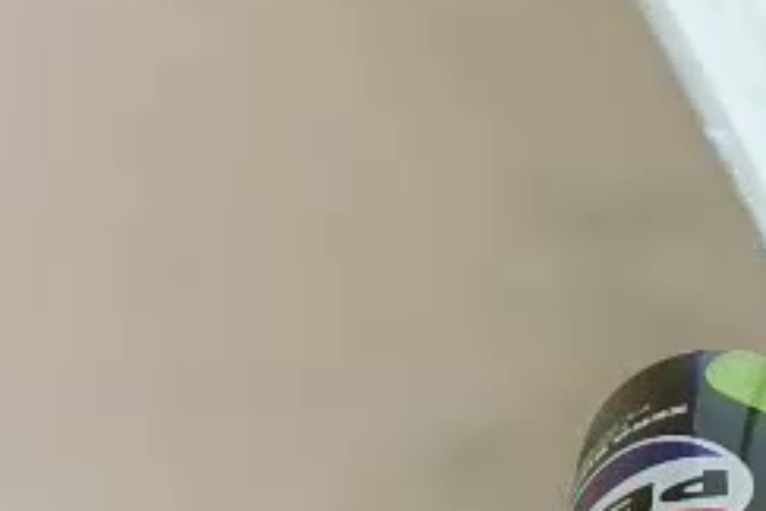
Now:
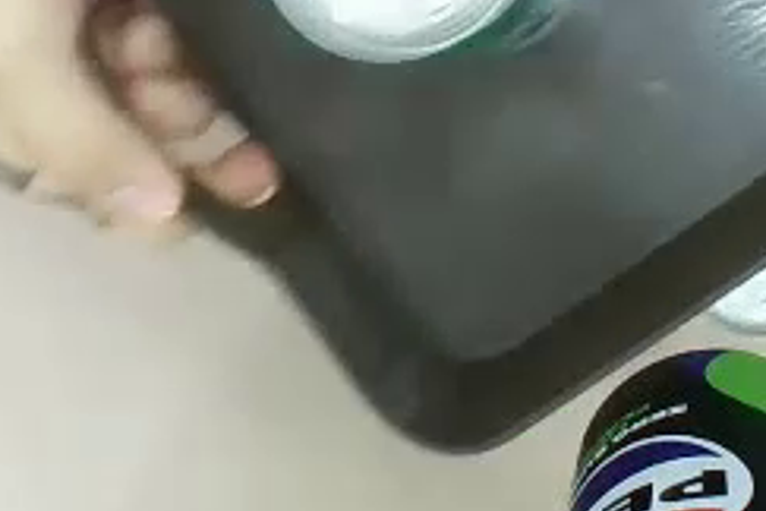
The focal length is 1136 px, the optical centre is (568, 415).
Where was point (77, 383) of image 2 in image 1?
[188, 465]
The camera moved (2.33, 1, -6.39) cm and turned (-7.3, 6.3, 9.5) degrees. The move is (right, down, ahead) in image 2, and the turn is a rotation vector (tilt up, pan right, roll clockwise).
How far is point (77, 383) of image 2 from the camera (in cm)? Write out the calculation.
Match in image 1: (188, 465)
Lens distortion: too large to triangulate
Estimated depth ≈ 54.1 cm
